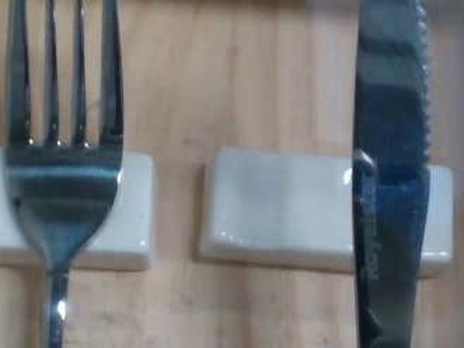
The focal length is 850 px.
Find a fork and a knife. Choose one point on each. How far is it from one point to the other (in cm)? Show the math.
Fork: pixel (62, 183), depth ≈ 24.2 cm
Knife: pixel (389, 323), depth ≈ 17.2 cm
Offset in the image plane ≈ 8.8 cm
Depth offset = 24.2 - 17.2 = 7.0 cm
Total distance = √(offset in the image plane² + depth offset²) = √(8.8² + 7.0²) = 11.2 cm
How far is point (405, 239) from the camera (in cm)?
16.8
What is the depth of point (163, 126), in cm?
27.4
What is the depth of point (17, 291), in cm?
25.6
